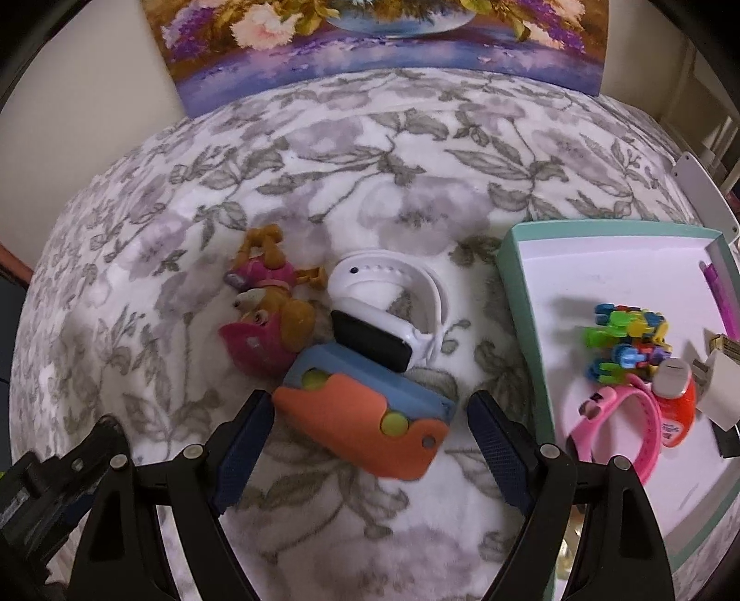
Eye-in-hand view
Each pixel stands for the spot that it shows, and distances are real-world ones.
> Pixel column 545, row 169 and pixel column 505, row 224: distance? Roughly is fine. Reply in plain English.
Straight-line distance, pixel column 545, row 169 to pixel column 505, row 224: 8 cm.
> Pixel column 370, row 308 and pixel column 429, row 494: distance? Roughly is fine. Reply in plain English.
Straight-line distance, pixel column 370, row 308 to pixel column 429, row 494: 9 cm.
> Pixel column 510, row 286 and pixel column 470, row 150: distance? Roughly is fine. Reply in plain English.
Straight-line distance, pixel column 510, row 286 to pixel column 470, row 150: 12 cm.
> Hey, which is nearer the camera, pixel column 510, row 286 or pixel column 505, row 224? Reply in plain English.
Pixel column 510, row 286 and pixel column 505, row 224 differ in depth, and the closer of them is pixel column 510, row 286.
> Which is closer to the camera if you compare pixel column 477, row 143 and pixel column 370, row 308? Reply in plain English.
Between pixel column 477, row 143 and pixel column 370, row 308, the lens is nearest to pixel column 370, row 308.
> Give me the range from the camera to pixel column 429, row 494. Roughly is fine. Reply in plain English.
The estimated depth of pixel column 429, row 494 from the camera is 11 cm.
